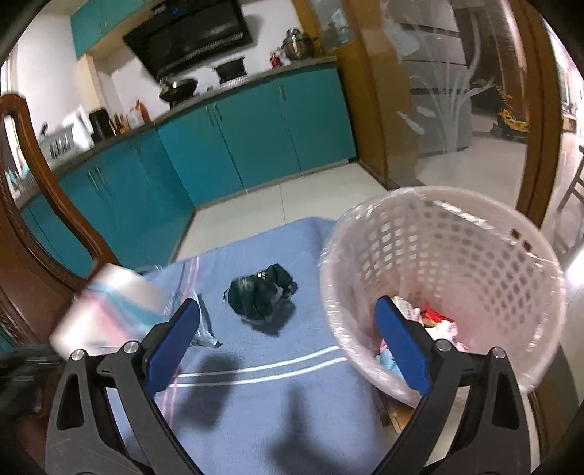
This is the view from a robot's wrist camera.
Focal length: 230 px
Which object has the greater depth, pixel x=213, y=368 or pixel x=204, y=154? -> Pixel x=204, y=154.
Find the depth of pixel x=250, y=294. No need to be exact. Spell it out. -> Twenty-two centimetres.
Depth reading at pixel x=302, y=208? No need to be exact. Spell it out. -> One hundred twenty-five centimetres.
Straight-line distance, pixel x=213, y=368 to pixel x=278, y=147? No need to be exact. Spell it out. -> One hundred forty-two centimetres.
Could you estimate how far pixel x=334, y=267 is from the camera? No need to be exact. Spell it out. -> Twenty-one centimetres.
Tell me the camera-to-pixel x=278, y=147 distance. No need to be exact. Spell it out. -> One hundred forty-two centimetres.
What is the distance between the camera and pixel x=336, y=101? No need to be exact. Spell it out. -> One hundred twenty-five centimetres.
